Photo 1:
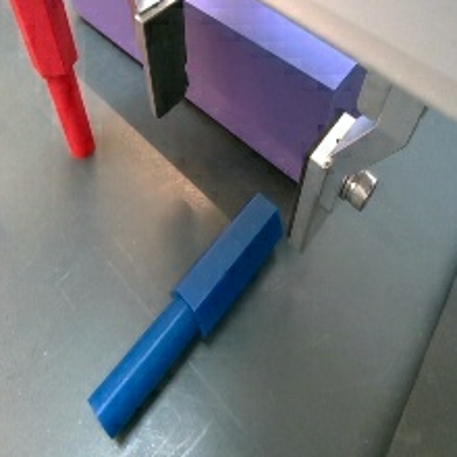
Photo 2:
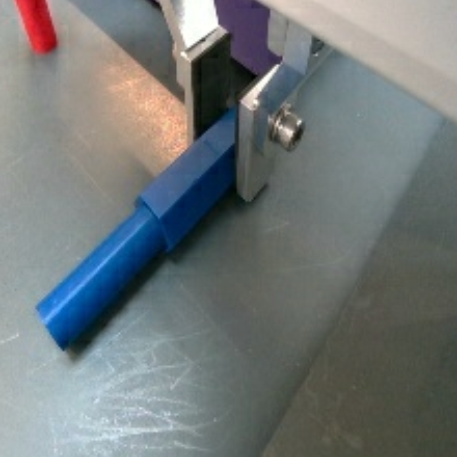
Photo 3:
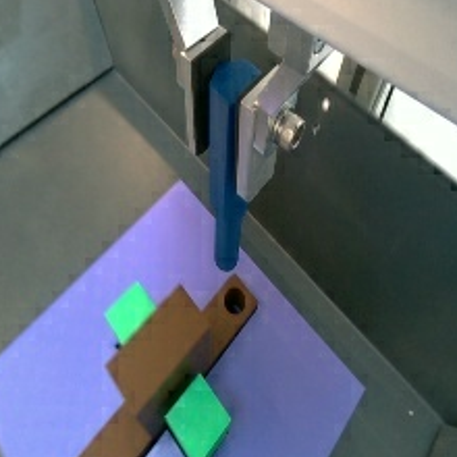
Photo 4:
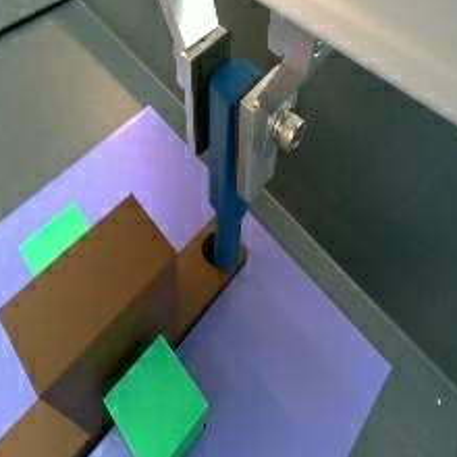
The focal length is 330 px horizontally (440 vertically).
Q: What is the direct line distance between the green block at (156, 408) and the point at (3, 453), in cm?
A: 8.9 centimetres.
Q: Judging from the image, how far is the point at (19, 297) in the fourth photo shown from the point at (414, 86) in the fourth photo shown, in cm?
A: 12.9 centimetres.
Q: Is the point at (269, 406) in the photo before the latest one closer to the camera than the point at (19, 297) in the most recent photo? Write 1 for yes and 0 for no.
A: 0
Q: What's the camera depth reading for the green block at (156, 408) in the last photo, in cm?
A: 12.7 centimetres.
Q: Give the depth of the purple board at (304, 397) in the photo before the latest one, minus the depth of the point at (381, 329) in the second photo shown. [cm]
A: 16.3 centimetres.
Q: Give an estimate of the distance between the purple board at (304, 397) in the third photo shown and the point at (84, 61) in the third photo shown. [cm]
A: 44.7 centimetres.
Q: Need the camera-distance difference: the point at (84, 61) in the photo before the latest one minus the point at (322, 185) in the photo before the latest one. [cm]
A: 14.2 centimetres.
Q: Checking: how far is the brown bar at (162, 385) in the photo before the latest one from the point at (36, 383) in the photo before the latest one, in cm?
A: 13.7 centimetres.
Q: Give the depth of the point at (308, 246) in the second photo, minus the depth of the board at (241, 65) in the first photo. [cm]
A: -2.8 centimetres.
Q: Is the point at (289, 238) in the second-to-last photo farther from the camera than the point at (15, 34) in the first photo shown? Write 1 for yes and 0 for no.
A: 1
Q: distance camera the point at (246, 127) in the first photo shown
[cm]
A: 18.9 centimetres.
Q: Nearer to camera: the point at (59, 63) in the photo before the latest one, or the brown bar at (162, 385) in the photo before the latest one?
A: The brown bar at (162, 385) in the photo before the latest one.
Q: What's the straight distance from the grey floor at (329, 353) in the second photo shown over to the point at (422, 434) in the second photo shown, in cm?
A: 3.4 centimetres.
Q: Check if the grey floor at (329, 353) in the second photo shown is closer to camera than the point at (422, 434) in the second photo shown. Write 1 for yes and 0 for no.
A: 0
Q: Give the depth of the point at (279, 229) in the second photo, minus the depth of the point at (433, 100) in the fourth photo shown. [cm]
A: 8.0 centimetres.
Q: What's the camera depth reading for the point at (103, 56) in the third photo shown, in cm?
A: 48.1 centimetres.
